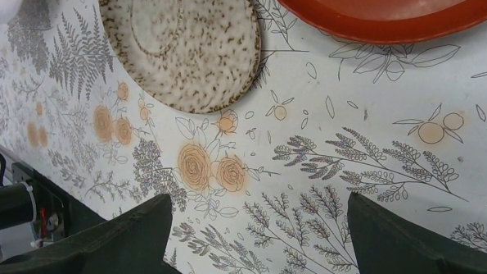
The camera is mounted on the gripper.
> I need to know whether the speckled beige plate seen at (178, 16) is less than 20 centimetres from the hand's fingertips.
Yes
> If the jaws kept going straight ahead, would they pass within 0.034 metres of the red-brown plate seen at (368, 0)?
No
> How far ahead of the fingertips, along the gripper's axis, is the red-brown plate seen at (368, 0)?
Approx. 0.084 metres.
